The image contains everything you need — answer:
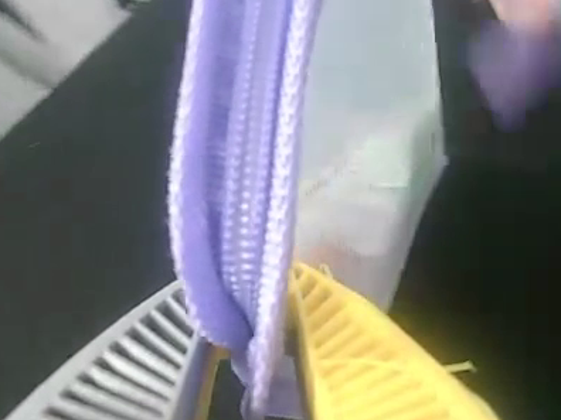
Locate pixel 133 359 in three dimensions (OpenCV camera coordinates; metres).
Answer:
(-0.022, 0.023, 0.102)

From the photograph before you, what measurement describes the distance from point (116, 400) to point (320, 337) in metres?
0.035

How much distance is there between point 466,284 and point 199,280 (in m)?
0.187

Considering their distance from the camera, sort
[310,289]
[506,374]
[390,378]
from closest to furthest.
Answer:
[390,378]
[310,289]
[506,374]

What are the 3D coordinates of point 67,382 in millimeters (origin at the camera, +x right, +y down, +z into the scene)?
(-30, 24, 95)

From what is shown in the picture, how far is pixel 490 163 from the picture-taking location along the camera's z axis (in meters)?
0.295

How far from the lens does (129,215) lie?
0.381m

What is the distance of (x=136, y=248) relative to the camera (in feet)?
1.194

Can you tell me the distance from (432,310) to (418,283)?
0.015 meters

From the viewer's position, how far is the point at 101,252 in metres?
0.374

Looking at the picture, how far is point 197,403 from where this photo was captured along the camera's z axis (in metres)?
0.105

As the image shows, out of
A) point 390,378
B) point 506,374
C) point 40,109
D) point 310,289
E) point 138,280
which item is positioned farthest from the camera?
point 40,109

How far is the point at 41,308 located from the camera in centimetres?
36.8

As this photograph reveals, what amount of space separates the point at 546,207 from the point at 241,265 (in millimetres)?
203

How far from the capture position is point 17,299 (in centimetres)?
38.0

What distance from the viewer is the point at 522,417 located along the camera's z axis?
23.2cm

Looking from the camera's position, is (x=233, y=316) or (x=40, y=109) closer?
(x=233, y=316)

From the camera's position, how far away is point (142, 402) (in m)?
0.093

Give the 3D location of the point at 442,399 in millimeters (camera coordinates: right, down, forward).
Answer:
(23, 27, 93)

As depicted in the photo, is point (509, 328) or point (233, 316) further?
point (509, 328)

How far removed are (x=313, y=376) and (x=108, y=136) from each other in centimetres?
35.9

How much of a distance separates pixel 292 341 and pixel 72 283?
0.279 meters

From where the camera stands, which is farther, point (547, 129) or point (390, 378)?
point (547, 129)
